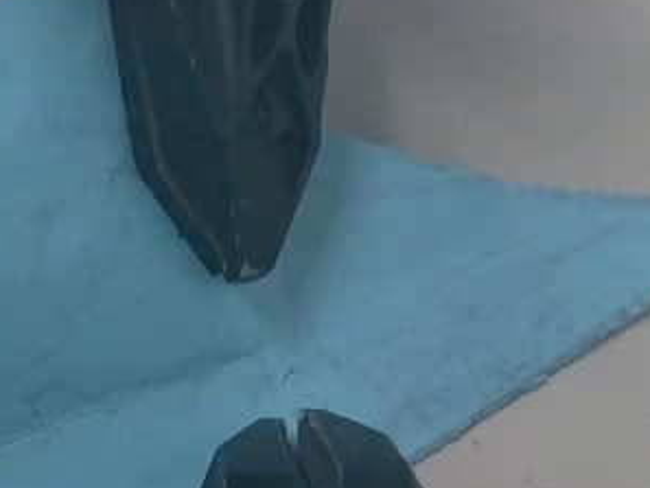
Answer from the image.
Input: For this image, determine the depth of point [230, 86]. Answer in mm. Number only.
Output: 94
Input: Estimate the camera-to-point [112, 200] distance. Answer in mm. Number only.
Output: 109
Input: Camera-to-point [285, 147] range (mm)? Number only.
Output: 101
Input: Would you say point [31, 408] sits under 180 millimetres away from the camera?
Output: Yes
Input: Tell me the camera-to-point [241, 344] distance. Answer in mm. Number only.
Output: 109
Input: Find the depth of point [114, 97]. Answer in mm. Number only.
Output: 108
